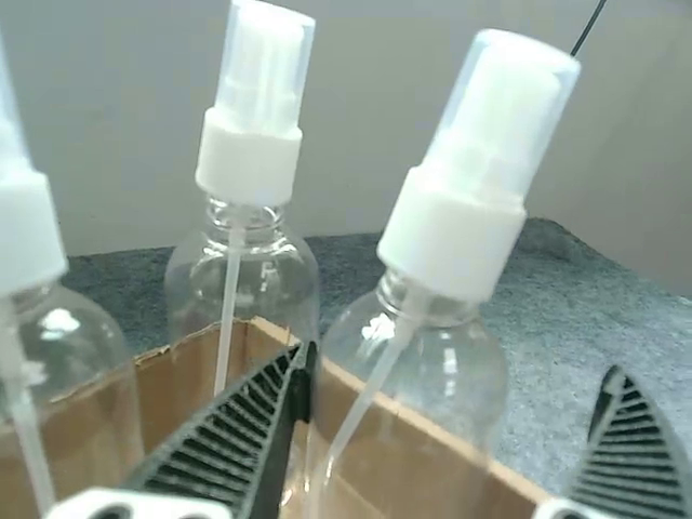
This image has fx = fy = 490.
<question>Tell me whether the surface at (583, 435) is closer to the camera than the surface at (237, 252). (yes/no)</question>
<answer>no</answer>
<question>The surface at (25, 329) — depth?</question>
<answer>around 8.0 cm</answer>
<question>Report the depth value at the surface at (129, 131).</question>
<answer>around 28.5 cm</answer>
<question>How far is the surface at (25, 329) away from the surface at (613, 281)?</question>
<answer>around 36.7 cm</answer>
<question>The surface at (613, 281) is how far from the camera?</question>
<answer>around 35.7 cm</answer>
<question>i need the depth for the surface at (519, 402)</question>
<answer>around 22.6 cm</answer>
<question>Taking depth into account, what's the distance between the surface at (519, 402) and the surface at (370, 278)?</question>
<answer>around 12.5 cm</answer>
